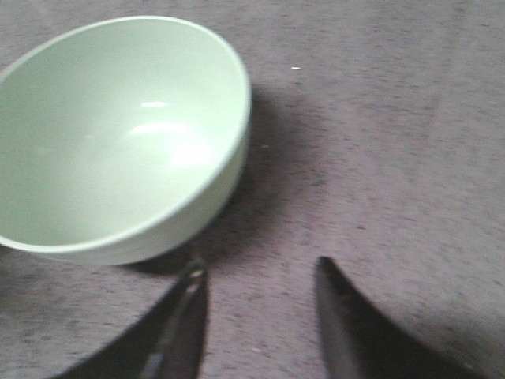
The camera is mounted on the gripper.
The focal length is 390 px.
[INFO] finger alignment to the bowl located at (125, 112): Left 11.2 cm, then up 0.8 cm
[INFO] the bowl depth along approach from the fingertips: 24.3 cm
